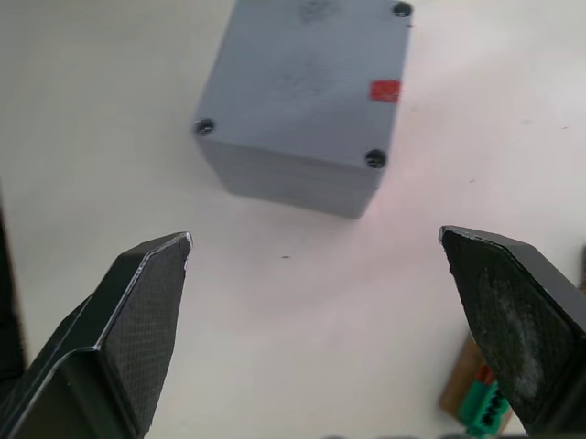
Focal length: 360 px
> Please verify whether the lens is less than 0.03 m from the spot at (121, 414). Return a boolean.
False
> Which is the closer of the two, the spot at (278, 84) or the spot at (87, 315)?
The spot at (87, 315)
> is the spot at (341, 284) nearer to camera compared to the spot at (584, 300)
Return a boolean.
False
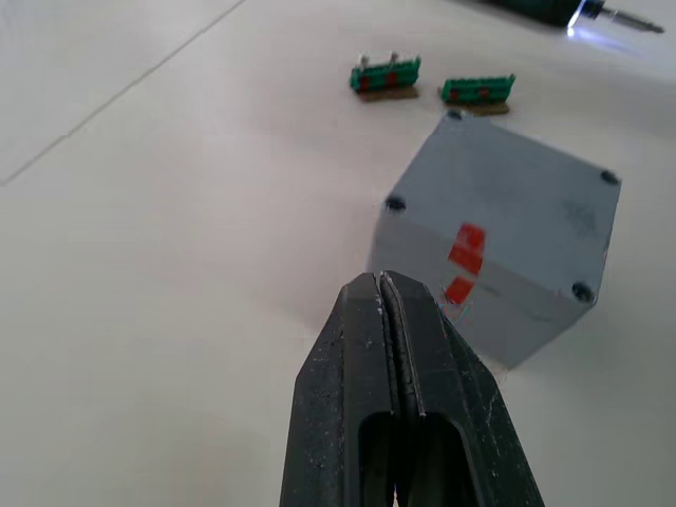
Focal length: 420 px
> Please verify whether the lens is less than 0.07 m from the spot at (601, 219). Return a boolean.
False
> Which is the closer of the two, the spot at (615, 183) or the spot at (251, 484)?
The spot at (251, 484)
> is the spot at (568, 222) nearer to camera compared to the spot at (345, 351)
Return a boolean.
False
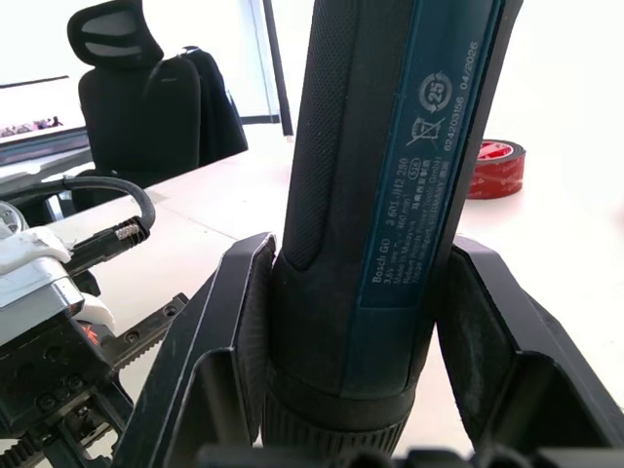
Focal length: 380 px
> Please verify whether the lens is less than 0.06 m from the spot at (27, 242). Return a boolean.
False
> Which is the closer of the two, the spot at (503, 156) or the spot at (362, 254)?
The spot at (362, 254)
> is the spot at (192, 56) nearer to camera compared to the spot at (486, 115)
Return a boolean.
False
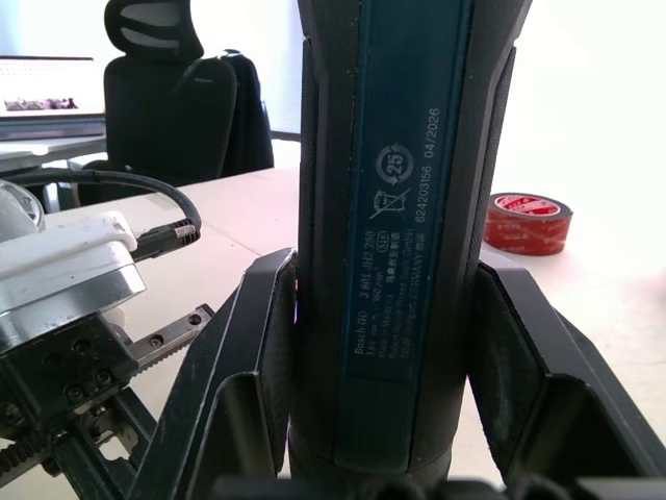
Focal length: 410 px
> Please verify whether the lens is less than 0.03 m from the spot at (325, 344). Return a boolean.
False
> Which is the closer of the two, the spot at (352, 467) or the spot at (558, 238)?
The spot at (352, 467)
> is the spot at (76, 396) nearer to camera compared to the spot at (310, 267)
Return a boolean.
False
